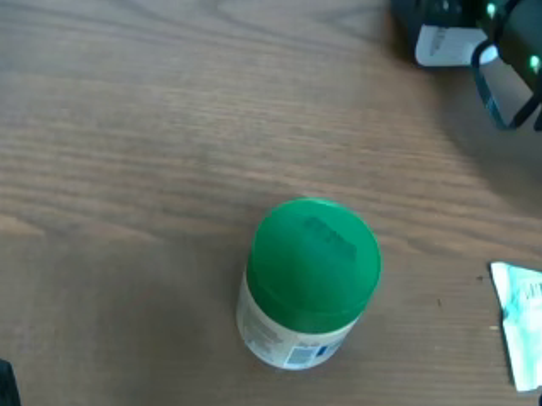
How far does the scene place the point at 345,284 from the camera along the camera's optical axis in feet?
0.870

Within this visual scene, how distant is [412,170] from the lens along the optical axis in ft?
1.389

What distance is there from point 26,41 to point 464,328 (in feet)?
1.301

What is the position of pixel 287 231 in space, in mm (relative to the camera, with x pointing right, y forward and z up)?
(8, 275, -14)

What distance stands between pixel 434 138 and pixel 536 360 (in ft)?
0.617

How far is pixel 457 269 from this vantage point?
1.242 ft

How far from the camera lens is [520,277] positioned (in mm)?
373

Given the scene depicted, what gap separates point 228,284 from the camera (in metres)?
0.349

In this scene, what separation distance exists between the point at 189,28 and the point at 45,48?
12.1 centimetres

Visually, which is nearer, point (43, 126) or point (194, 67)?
point (43, 126)

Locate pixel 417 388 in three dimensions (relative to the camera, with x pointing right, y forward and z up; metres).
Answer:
(0.087, 0.327, -0.110)

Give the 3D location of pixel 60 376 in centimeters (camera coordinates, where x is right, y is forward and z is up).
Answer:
(-11.6, 30.4, -9.5)

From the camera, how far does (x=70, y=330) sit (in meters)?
0.319

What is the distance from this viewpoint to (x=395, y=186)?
1.353ft

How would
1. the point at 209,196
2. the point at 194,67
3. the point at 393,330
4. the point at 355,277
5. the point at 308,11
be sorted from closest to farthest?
the point at 355,277
the point at 393,330
the point at 209,196
the point at 194,67
the point at 308,11

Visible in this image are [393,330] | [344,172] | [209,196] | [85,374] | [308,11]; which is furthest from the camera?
[308,11]

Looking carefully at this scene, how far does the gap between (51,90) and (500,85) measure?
382mm

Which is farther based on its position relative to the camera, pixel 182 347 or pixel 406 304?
pixel 406 304

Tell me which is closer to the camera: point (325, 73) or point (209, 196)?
point (209, 196)

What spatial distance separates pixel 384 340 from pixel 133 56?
29.6cm

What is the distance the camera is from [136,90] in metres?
0.432

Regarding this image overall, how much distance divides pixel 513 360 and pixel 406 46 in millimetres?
296

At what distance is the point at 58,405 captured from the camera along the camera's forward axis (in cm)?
29.6
